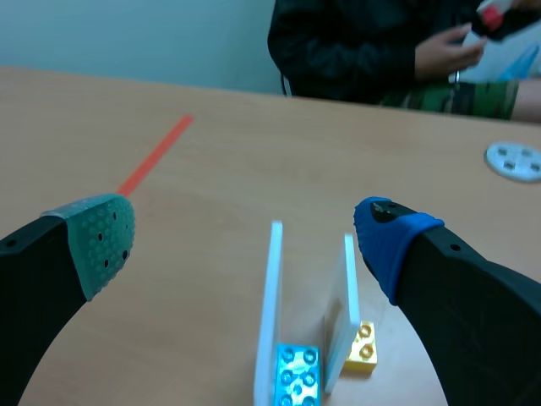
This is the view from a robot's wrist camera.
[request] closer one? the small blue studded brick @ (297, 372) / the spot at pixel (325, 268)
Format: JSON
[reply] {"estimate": "small blue studded brick @ (297, 372)"}
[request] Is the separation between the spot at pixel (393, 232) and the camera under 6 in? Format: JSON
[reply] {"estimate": true}
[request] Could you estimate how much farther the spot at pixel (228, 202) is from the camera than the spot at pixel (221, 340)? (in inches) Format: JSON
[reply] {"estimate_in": 4.5}
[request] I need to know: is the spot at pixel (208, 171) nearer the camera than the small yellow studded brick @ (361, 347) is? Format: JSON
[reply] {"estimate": false}
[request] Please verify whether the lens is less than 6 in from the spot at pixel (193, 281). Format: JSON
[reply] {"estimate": false}
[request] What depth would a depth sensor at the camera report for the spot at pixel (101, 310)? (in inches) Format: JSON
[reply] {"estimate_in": 12.1}
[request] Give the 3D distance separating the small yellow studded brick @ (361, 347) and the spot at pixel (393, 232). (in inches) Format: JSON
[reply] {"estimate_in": 7.7}
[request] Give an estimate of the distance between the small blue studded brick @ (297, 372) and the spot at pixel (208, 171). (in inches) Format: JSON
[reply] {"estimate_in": 11.2}
